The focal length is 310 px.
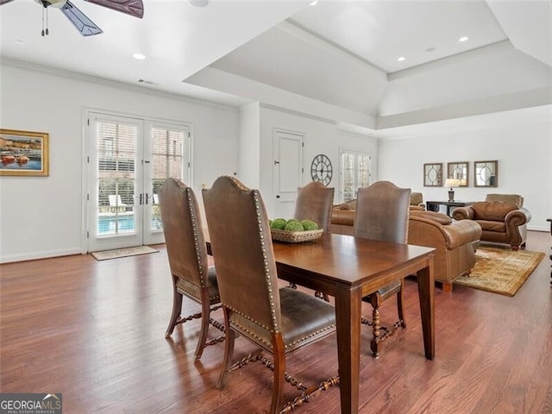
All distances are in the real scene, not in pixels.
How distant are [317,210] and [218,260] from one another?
1.45 m

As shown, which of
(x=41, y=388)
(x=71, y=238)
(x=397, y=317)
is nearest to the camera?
(x=41, y=388)

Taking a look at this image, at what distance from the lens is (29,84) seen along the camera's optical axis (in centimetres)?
442

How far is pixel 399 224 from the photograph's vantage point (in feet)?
7.90

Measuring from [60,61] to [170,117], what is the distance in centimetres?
182

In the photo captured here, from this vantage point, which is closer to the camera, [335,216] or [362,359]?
[362,359]

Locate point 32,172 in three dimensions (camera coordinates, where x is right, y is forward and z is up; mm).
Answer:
(-3550, 4477, 509)

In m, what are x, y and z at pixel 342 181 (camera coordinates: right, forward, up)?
(2.00, 9.20, 0.76)

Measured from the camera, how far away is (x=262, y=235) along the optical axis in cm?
130

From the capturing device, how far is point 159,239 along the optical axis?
19.1 ft

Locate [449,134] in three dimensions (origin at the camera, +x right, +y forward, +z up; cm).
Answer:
(511, 903, 212)

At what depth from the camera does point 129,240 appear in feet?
17.8

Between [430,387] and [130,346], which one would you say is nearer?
[430,387]

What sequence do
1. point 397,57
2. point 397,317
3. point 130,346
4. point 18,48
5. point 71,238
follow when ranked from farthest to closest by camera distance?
point 397,57
point 71,238
point 18,48
point 397,317
point 130,346

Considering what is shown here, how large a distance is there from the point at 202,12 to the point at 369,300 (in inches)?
122

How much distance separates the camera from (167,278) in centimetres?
376

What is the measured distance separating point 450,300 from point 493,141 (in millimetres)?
7188

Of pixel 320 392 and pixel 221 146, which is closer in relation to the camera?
pixel 320 392

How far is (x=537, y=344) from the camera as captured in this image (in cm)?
219

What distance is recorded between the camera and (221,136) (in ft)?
21.1

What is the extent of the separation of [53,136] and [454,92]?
26.0 feet

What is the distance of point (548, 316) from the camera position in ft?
8.69

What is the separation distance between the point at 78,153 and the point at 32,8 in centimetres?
228
